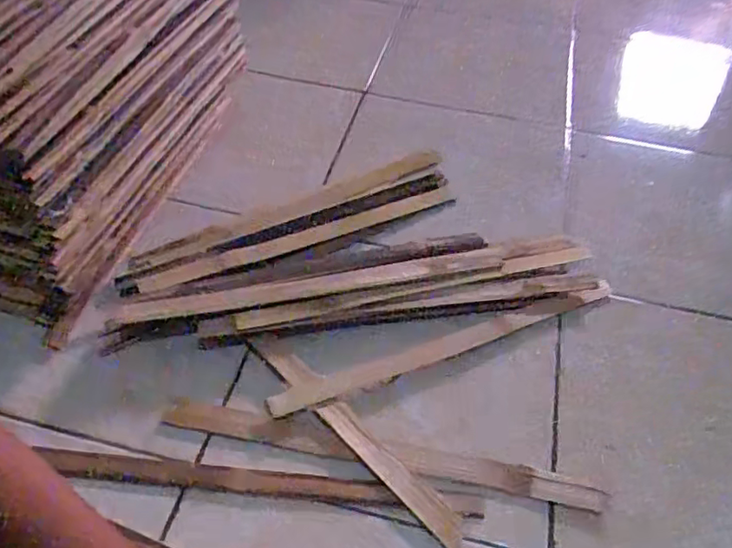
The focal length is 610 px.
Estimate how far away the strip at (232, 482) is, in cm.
51.2
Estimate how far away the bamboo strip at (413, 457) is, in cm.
53.5
